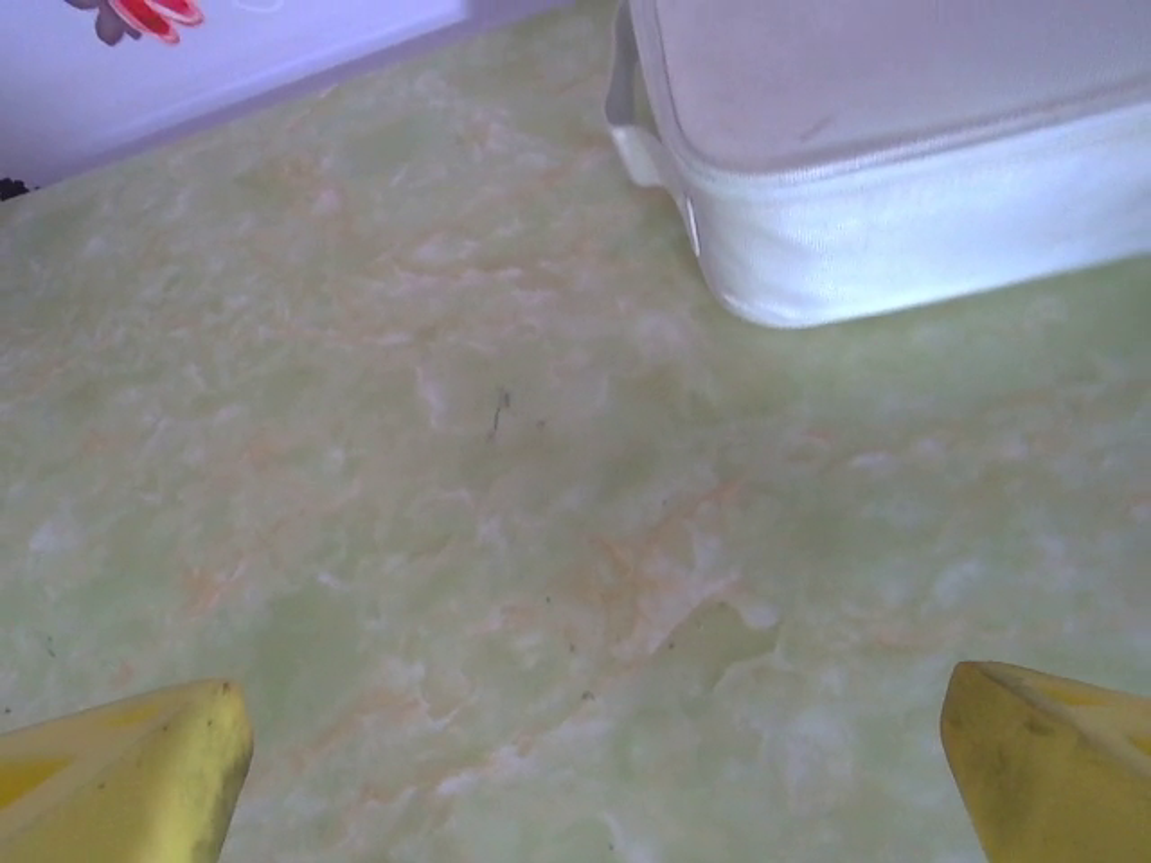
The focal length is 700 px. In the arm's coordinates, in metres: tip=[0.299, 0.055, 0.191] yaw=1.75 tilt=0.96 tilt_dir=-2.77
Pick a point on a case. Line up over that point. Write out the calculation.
Case: at (865, 157)
Where the gripper would land: (728, 770)
Error right in the image ≈ 0.074 m
Error up in the image ≈ 0.176 m
Image right, in the arm's axes = (cos(yaw), sin(yaw)) = (cos(1.75), sin(1.75)) = (-0.178, 0.984)
Image up, in the arm's axes = (-sin(yaw), cos(yaw)) = (-0.984, -0.178)
Move = error right * image right + error up * image up = 0.074 * (-0.178, 0.984) + 0.176 * (-0.984, -0.178) = (-0.186, 0.041) m
Goal = tip + move = (0.299, 0.055) + (-0.186, 0.041) = (0.113, 0.096) m
Length of the move = sqrt((-0.186)^2 + 0.041^2) = 0.190 m
Lined up to begin with (within 0.02 m)? 0.190 >= 0.02, so no
